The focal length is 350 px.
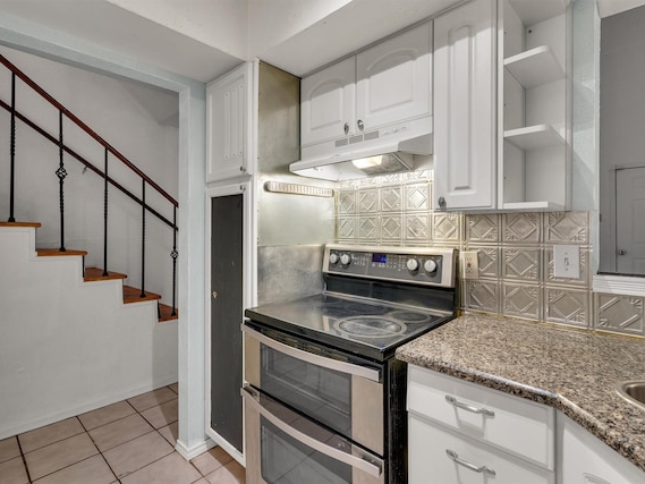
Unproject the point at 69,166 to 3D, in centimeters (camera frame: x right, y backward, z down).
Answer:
(-218, -299, -66)

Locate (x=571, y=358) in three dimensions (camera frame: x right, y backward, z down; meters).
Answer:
(0.74, -1.04, 0.35)

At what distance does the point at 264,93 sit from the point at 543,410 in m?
1.70

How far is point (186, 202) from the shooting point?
2000mm

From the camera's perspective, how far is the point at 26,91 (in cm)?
280

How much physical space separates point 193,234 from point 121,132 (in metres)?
2.03

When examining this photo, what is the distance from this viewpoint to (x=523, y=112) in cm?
140

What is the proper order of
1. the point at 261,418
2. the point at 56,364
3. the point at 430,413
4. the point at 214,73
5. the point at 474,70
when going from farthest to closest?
1. the point at 56,364
2. the point at 214,73
3. the point at 261,418
4. the point at 474,70
5. the point at 430,413

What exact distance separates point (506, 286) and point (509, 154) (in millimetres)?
556

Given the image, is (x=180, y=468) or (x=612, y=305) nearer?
(x=612, y=305)

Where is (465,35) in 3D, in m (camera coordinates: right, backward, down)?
(0.53, -1.30, -0.77)

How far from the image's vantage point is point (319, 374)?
1.33m

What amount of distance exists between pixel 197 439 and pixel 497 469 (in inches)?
67.7

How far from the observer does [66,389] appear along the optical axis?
242 centimetres

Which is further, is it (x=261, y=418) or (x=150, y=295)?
(x=150, y=295)

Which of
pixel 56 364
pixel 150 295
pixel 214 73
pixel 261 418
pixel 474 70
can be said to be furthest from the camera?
pixel 150 295

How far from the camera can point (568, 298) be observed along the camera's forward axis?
1343mm

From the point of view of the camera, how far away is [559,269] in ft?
4.44

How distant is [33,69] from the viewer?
285 centimetres

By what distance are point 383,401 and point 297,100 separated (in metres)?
1.56

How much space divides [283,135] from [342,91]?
38 cm

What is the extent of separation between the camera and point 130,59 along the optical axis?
5.58 feet
